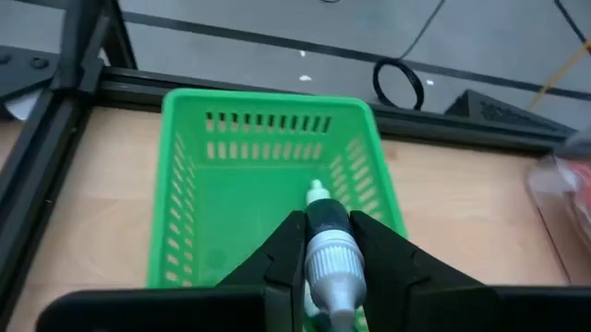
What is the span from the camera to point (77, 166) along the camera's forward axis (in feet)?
0.594

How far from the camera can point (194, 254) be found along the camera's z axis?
0.167 m

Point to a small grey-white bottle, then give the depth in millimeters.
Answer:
(330,254), 79 millimeters

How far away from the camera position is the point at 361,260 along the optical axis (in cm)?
8.2

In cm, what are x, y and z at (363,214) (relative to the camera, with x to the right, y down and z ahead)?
(2.2, 1.5, 10.0)

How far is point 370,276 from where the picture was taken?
76mm

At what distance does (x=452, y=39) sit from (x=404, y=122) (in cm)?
197.9

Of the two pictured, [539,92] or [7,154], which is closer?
[7,154]

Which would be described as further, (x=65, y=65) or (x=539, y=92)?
(x=539, y=92)

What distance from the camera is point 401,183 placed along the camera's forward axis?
222mm

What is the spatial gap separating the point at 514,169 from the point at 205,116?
0.256m

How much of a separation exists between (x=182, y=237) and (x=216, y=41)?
1415mm

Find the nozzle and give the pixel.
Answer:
(317, 192)

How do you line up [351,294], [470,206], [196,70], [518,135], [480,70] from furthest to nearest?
1. [480,70]
2. [196,70]
3. [518,135]
4. [470,206]
5. [351,294]

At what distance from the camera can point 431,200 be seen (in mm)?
222

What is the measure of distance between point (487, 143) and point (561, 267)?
0.106 m

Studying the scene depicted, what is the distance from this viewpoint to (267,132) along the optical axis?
0.583 ft

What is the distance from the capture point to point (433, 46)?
174.4 cm

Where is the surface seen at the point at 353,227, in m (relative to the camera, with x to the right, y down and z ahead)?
(0.017, 0.018, 0.094)

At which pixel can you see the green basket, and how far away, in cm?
[268,184], 19.9 cm
